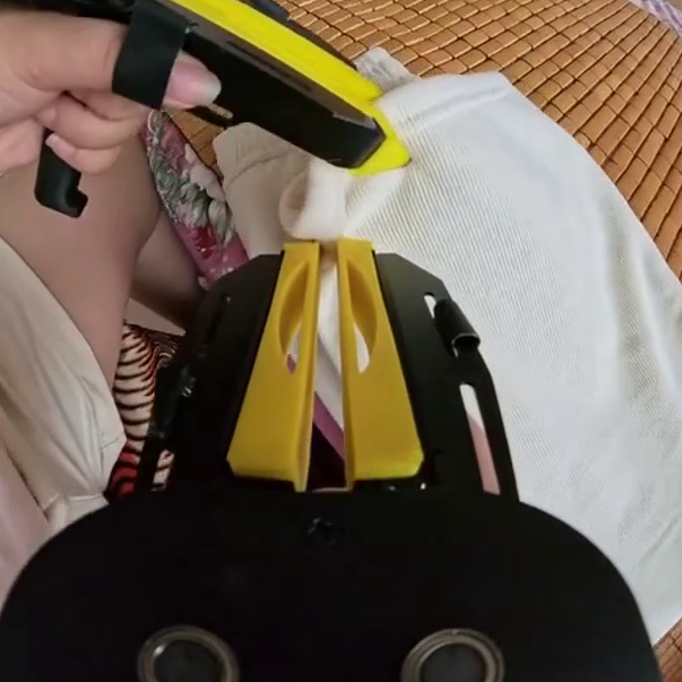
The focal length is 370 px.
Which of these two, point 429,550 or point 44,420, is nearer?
point 429,550

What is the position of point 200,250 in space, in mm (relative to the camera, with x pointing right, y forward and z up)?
(-151, 369, 91)

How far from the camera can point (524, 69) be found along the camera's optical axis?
352mm

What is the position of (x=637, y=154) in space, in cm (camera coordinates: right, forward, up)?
(37.5, 33.1, 20.1)

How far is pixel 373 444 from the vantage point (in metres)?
0.070

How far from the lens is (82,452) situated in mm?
251

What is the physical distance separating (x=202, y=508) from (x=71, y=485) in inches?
10.17

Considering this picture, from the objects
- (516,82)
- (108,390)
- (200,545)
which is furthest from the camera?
(516,82)

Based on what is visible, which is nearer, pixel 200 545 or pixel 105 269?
pixel 200 545

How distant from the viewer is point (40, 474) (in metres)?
0.204

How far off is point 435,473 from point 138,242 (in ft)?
1.386

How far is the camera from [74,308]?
26.4cm

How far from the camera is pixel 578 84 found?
346 millimetres

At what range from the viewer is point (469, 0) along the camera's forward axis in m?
0.372

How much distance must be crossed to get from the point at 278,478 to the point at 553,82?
0.526 meters

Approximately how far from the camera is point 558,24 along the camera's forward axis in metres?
0.365

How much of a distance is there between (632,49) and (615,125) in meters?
0.225

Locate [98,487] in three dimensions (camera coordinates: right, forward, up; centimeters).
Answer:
(-19.4, 26.4, -13.3)

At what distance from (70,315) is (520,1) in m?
0.725

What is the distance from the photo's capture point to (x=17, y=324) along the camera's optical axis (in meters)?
0.219

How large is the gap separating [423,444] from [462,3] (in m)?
0.606

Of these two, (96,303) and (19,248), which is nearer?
(19,248)

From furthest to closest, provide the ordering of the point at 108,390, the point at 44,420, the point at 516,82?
the point at 516,82 → the point at 108,390 → the point at 44,420
